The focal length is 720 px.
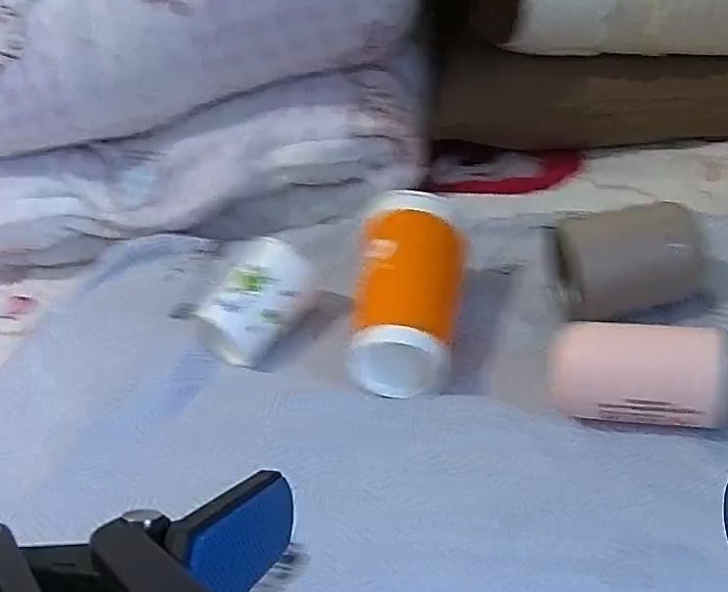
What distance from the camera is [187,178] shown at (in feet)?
2.21

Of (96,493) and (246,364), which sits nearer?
(96,493)

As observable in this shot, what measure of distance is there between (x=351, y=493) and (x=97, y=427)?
20.9 centimetres

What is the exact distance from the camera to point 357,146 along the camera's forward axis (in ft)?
2.12

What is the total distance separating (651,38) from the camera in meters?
0.65

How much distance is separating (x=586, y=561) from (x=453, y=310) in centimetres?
19.4

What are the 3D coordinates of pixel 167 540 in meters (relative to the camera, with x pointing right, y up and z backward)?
(-0.029, -0.034, -0.098)

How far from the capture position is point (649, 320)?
48.5 centimetres

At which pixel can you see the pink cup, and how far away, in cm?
[640,372], 39.2 cm

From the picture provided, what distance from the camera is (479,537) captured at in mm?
386

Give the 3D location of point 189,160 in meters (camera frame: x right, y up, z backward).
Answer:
(-0.167, 0.126, -0.670)

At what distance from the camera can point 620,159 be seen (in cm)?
71.6

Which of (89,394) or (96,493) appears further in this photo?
(89,394)

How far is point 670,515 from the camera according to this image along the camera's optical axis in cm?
36.3

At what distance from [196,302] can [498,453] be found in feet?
1.01

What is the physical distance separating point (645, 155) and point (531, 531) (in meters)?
0.48

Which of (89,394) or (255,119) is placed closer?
(89,394)

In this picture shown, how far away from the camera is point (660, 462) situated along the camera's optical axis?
392 mm
